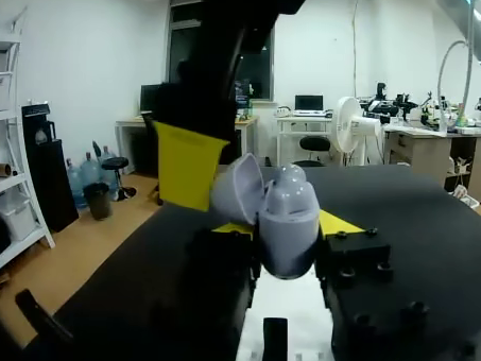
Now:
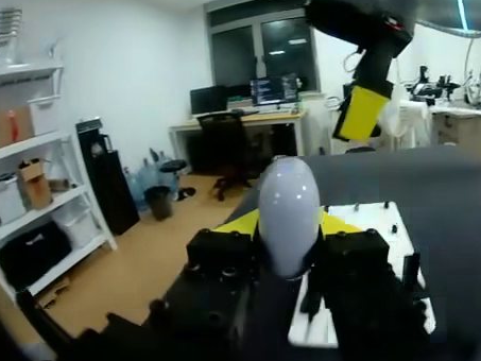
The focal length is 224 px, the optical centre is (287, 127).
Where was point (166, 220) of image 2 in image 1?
[104, 220]
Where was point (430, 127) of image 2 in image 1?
[382, 146]
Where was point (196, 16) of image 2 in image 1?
[160, 9]
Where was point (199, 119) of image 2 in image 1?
[143, 116]
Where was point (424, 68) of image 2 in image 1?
[382, 85]
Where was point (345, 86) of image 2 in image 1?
[298, 97]
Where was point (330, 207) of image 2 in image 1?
hidden
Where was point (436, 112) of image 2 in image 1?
[390, 130]
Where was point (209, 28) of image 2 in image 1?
[171, 23]
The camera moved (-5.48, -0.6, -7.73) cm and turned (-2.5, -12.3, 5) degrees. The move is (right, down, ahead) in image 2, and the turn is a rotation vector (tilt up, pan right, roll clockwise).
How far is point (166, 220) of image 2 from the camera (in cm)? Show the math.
Same point in image 1: (104, 220)
Lens distortion: too large to triangulate
Depth by eye: about 170.1 cm
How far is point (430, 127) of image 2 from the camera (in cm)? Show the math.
Same point in image 1: (382, 146)
Lens distortion: too large to triangulate
Depth by eye: about 172.2 cm
